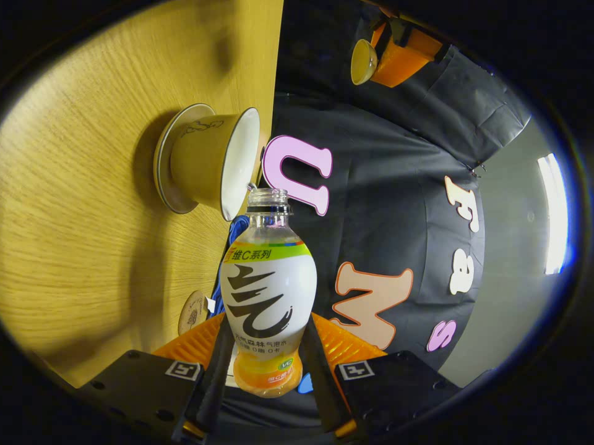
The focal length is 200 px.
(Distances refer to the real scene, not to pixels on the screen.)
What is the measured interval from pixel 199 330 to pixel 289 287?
6.7 centimetres

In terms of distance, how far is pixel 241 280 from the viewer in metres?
0.096

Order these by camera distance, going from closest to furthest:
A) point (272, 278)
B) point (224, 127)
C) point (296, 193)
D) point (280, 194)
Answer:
1. point (224, 127)
2. point (272, 278)
3. point (280, 194)
4. point (296, 193)

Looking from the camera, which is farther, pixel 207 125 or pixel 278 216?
pixel 278 216

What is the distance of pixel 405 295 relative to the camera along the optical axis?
661 millimetres

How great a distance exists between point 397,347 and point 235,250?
917 mm

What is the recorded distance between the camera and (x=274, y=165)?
2.285ft

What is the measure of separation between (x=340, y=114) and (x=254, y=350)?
0.969m

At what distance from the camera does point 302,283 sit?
0.103 m

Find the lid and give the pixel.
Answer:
(362, 62)

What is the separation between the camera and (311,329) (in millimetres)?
109

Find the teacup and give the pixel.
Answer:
[221, 162]

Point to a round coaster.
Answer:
(192, 313)

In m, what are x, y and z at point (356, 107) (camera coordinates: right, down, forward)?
(0.298, -0.609, 0.761)

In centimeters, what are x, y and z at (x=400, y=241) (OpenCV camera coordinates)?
(42.0, 8.2, 71.9)

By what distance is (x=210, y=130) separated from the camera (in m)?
0.072

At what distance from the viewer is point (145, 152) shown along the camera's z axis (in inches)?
2.67

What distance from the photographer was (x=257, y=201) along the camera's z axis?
0.372 ft

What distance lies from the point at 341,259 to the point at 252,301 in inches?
24.96

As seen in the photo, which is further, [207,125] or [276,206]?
[276,206]

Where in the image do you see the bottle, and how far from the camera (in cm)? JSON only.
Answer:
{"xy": [268, 281], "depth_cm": 9.5}
